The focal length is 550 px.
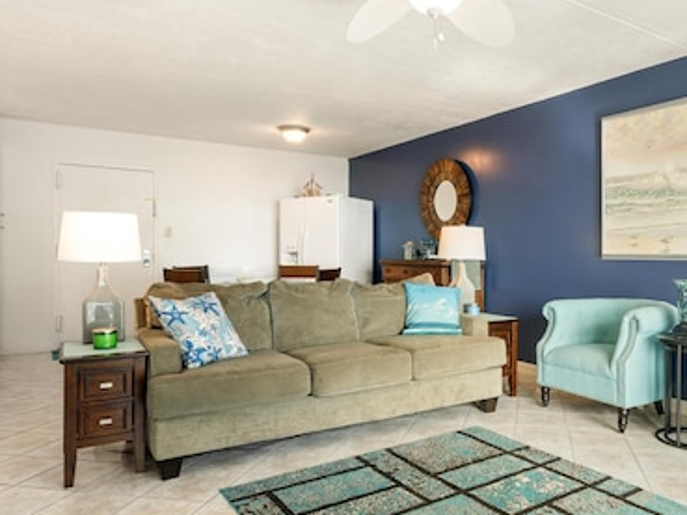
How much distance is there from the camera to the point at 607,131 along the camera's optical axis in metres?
3.92

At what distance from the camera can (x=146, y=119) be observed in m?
5.93

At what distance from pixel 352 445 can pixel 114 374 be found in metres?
1.25

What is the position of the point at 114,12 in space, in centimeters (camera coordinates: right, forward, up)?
(-119, 333, 132)

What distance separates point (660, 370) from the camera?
3.14m

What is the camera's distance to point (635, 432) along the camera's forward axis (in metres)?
3.08

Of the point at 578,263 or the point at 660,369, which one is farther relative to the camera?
the point at 578,263

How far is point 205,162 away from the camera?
22.8 ft

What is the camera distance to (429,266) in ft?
17.6

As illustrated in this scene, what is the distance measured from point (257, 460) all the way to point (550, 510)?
59.6 inches

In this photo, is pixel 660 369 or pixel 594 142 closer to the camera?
pixel 660 369

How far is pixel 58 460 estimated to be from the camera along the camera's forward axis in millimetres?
3085

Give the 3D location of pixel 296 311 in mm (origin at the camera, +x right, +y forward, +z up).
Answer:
(-272, 3625, -350)

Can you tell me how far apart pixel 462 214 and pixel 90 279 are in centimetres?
399

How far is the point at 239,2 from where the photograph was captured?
3094mm

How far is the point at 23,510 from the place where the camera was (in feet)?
8.20

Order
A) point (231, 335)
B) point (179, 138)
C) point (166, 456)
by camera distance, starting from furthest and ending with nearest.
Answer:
point (179, 138) → point (231, 335) → point (166, 456)

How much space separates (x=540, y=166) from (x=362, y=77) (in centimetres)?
167

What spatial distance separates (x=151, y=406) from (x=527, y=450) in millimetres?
1896

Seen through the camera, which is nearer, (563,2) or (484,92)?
(563,2)

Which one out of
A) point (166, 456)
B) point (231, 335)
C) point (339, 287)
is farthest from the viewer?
point (339, 287)

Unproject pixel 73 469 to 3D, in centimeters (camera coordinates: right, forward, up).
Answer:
(-119, 271, -97)

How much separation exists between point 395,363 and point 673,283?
200 cm
